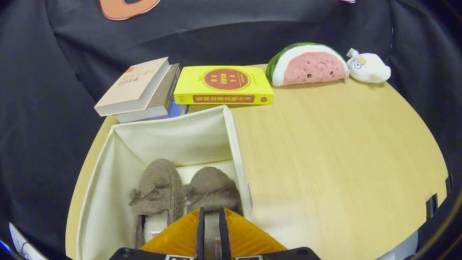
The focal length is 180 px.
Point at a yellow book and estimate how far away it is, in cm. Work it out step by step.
Pixel: (211, 84)
Edges: (176, 85), (270, 85)
Size in pixels = 270 - 176 = 94 px
Actual size ≈ 26.9 cm
Depth = focal length · actual size / size in pixels = 180 · 26.9 / 94 = 51.5 cm
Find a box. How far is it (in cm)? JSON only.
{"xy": [192, 139], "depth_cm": 26.6}
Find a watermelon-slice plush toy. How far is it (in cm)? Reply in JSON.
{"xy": [308, 63], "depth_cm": 45.0}
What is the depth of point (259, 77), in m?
0.516
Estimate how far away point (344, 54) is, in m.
0.683
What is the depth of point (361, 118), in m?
0.382
